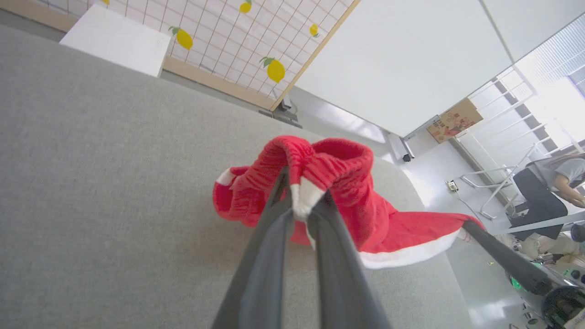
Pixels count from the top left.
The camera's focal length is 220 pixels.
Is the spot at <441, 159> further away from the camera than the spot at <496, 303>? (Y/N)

Y

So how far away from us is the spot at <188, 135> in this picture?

roughly 0.31 meters

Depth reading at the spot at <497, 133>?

roughly 2.78 meters

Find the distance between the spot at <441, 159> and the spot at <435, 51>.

roughly 1.71 meters

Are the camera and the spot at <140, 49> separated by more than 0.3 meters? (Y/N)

Y

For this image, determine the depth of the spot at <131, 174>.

roughly 0.24 meters

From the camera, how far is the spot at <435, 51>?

roughly 1.12 meters

